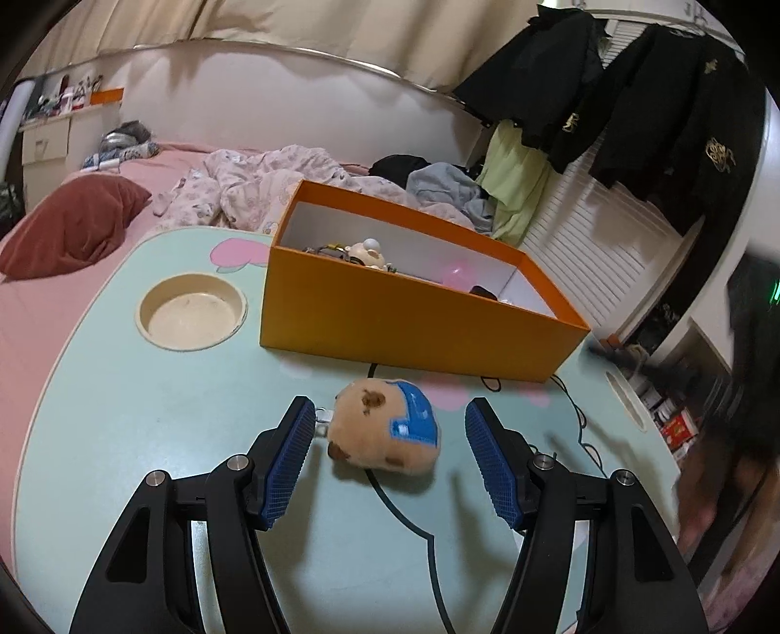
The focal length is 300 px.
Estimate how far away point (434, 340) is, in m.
0.178
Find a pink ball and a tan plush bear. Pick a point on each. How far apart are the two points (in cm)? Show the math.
Pink ball: pixel (458, 273), depth ≈ 30.0 cm
Tan plush bear: pixel (385, 429), depth ≈ 12.1 cm
Offset in the image plane ≈ 12.3 cm
Depth offset = 30.0 − 12.1 = 17.9 cm
Total distance = √(offset in the image plane² + depth offset²) = √(12.3² + 17.9²) = 21.7 cm
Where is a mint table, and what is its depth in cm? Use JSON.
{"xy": [146, 415], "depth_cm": 10.6}
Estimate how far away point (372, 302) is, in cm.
15.3
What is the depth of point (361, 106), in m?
1.107
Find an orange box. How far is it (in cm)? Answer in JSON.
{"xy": [415, 327], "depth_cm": 16.8}
